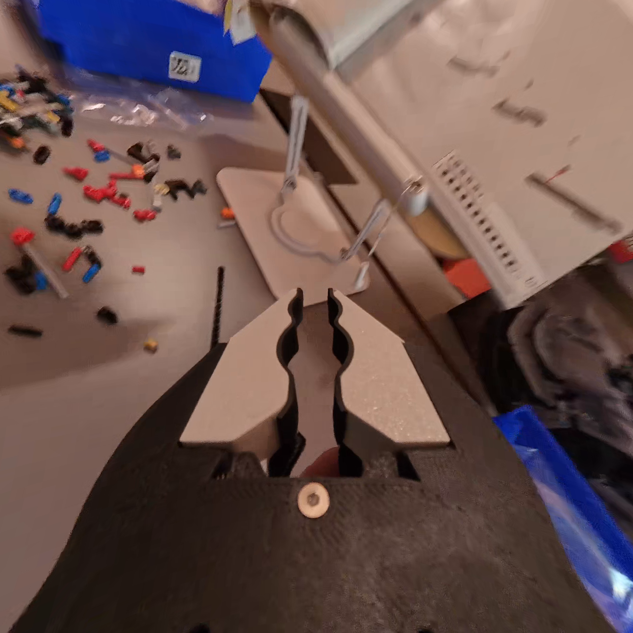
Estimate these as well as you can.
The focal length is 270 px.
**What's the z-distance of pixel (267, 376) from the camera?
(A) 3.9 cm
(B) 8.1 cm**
B

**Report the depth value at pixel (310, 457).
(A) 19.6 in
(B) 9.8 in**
B

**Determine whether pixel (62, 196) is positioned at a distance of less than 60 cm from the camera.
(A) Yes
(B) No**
A

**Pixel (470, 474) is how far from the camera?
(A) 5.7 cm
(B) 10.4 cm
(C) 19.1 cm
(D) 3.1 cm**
A

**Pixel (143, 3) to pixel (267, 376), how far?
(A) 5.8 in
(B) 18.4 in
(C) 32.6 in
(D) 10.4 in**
B

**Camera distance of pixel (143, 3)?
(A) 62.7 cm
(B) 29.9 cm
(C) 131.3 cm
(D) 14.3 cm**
B

